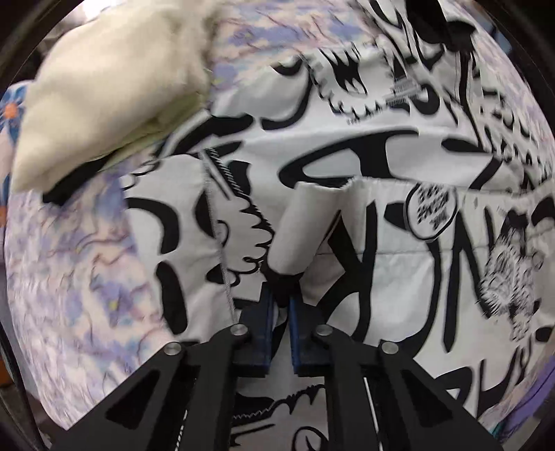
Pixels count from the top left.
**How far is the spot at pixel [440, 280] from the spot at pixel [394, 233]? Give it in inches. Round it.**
2 in.

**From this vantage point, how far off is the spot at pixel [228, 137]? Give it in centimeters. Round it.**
13 cm.

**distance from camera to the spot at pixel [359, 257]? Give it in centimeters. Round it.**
12 cm.

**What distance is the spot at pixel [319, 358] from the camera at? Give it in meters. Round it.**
0.07 m.

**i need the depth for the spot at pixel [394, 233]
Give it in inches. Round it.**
5 in.

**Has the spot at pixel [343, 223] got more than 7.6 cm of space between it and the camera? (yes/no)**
Yes.

